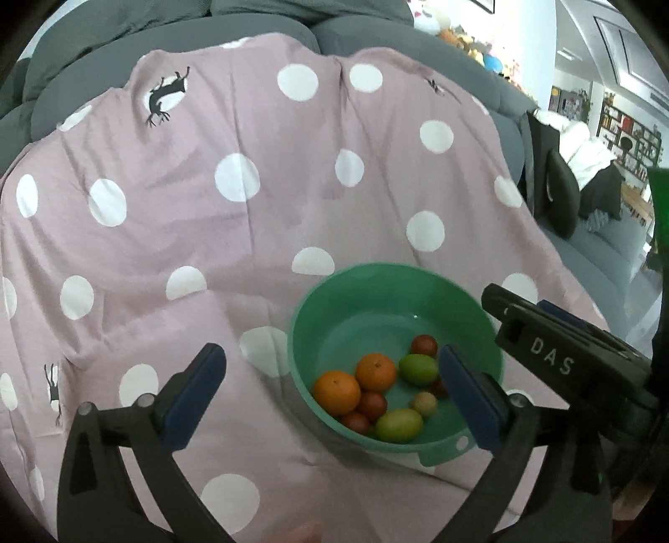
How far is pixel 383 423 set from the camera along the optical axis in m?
0.20

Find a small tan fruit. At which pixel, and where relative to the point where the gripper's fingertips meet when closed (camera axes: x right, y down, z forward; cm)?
(425, 404), offset (8.9, 9.4, 8.8)

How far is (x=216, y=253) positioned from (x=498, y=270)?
1.465ft

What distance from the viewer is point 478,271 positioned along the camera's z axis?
36.9 centimetres

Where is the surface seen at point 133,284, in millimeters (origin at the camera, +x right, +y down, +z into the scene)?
(-308, 16, 303)

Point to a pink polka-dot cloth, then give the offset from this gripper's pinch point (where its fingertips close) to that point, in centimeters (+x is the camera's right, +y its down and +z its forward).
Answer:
(208, 233), offset (-18.3, -9.3, 20.8)

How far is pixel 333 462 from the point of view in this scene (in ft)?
0.53

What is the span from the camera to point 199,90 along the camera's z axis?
9.85 inches

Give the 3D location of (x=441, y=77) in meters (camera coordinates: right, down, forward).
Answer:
(0.276, -0.508, 0.478)

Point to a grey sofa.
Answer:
(376, 37)

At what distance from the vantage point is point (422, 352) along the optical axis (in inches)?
10.44

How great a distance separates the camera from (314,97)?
32.5cm

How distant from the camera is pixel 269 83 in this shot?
28.5cm

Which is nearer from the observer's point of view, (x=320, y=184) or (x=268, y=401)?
(x=268, y=401)

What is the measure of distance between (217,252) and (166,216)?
9.8 centimetres

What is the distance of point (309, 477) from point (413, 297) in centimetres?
23.0

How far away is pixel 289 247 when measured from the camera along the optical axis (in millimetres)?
410

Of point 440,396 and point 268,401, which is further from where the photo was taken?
point 440,396

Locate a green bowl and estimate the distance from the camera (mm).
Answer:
(317, 326), 266 mm

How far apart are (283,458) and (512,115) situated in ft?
3.82

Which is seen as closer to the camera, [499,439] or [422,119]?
[499,439]
